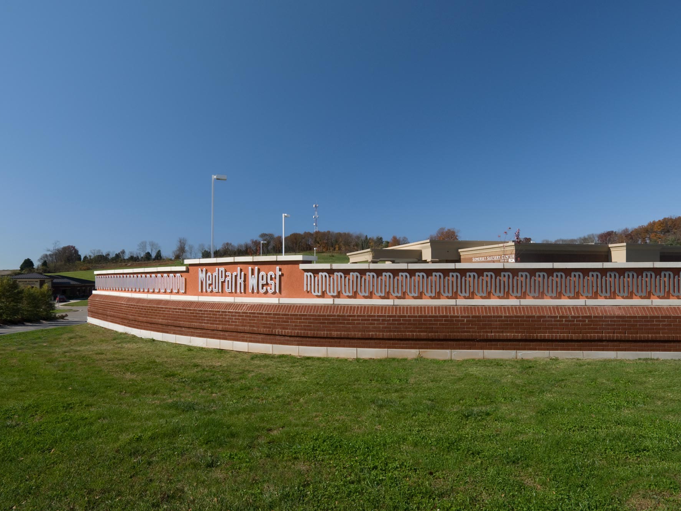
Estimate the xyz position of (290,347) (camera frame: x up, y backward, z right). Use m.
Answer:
(-2.13, -9.01, -1.14)

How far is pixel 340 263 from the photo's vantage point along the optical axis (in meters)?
8.67

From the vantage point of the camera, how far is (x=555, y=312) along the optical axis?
7.97m

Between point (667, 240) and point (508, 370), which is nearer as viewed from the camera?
point (508, 370)

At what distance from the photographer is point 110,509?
3087 millimetres

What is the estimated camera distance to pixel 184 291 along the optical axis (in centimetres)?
1178

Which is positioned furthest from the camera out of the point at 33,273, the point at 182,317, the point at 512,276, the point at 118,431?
the point at 33,273

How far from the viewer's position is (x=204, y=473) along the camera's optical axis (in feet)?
11.7

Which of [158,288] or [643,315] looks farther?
[158,288]

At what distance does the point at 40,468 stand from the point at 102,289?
1543 centimetres

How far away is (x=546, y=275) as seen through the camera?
27.1 feet

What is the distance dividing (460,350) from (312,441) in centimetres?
490

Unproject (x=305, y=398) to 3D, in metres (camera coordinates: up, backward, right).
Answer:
(-2.07, -5.65, -0.50)

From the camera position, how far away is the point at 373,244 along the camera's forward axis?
248 feet

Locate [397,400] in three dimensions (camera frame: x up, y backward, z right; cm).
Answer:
(-199, -533, 79)

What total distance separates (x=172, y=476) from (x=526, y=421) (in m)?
3.75

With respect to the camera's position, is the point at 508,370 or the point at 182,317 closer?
the point at 508,370

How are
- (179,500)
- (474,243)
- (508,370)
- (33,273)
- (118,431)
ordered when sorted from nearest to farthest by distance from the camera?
(179,500), (118,431), (508,370), (474,243), (33,273)

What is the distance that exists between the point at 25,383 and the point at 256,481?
5.74 meters

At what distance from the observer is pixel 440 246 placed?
31.9m

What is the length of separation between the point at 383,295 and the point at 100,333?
1103 centimetres

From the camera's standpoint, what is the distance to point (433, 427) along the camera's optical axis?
171 inches

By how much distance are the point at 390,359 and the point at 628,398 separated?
419 cm
